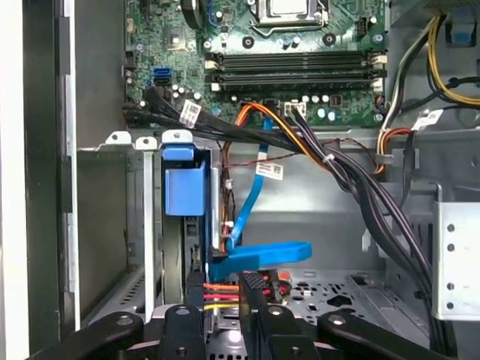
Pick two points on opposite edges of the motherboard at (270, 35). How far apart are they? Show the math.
Actual span ≈ 24.6 cm
Opposite edges: (126, 35), (385, 35)
Apparent span = 385 - 126 = 259 px
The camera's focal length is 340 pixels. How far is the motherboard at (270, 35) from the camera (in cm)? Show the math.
Depth = focal length * actual span / apparent span = 340 * 24.6 / 259 = 32.3 cm
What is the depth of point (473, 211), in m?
0.17
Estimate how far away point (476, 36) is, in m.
0.31
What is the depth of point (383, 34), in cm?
31.4
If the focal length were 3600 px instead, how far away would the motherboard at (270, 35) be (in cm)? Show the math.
Depth = focal length * actual span / apparent span = 3600 * 24.6 / 259 = 341.9 cm
